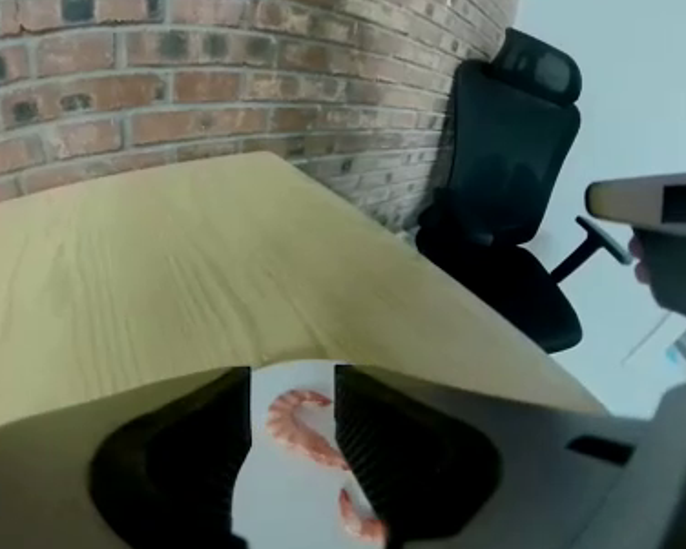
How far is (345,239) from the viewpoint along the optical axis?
0.304 metres

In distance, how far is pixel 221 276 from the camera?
0.741 ft

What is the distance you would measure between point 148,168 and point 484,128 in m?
0.924

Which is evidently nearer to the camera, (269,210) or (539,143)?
(269,210)

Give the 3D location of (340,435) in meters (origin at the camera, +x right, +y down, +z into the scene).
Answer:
(0.001, 0.064, 0.105)

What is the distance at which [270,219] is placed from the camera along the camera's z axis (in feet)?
0.995

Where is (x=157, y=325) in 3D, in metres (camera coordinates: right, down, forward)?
(-0.134, 0.042, 0.175)

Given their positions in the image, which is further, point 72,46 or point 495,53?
point 495,53

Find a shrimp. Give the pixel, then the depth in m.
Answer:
[300,420], 0.152 m

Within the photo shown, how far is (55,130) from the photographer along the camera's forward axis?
0.212m

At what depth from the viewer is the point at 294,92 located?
43.3cm

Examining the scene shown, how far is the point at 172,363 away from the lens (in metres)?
0.160

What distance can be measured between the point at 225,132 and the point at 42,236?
0.323 m

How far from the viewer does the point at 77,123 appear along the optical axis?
0.751 feet

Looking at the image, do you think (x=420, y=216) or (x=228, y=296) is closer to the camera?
(x=228, y=296)

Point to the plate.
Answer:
[296, 529]

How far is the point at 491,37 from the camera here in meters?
0.722

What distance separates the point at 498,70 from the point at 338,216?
854mm

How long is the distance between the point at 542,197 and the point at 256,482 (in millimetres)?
1160
